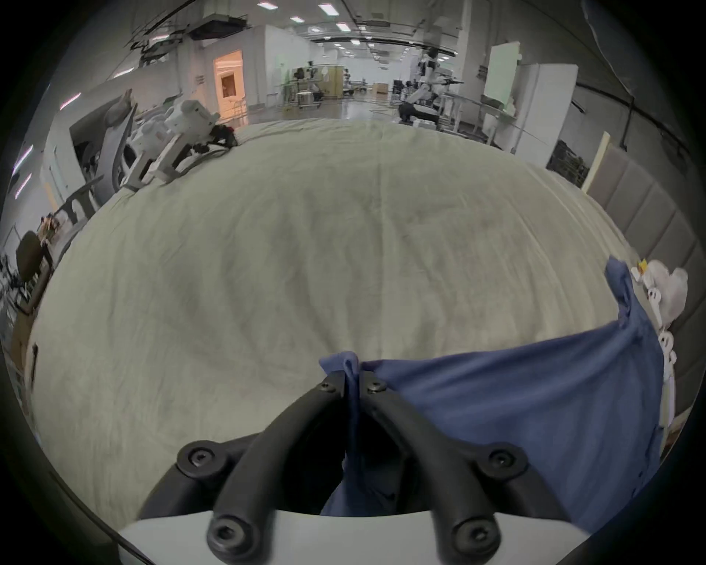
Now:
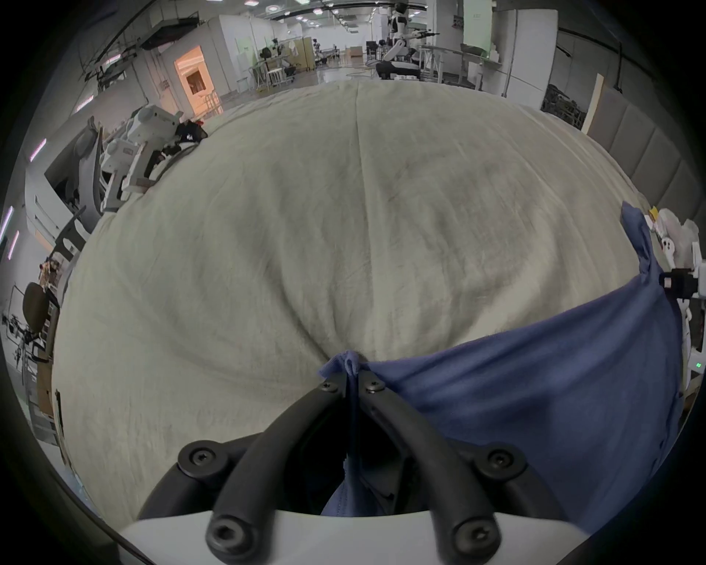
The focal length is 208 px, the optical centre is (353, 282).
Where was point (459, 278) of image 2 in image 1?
[451, 305]
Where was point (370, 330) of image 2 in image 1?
[378, 335]
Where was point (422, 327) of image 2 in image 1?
[419, 338]
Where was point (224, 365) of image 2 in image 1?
[244, 348]
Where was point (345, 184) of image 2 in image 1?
[366, 219]
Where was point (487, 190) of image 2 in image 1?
[481, 240]
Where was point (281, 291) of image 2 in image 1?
[306, 295]
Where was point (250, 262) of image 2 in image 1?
[280, 267]
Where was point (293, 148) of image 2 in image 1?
[323, 178]
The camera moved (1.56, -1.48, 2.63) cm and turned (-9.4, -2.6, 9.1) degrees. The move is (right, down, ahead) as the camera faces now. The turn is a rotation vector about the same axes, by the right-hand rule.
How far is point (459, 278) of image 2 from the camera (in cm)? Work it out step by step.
Same point in image 1: (451, 305)
Lens distortion: too large to triangulate
Depth: about 10.9 cm
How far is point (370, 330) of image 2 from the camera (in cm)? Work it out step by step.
Same point in image 1: (378, 335)
Lens distortion: small
Corrected for the turn = (378, 335) rotated by (9.4, 2.6, -9.1) degrees = (392, 295)
Parallax in y = 295 - 330 = -35 px
Pixels from centre = 295 - 282 = 13 px
Depth = (focal length * move down - pixels from centre * move ahead) / parallax = (208 * (-1.48) - 13 * 2.63) / (-35) = (-307.84 - 34.19) / (-35) = -342.03 / (-35) = 9.8 cm
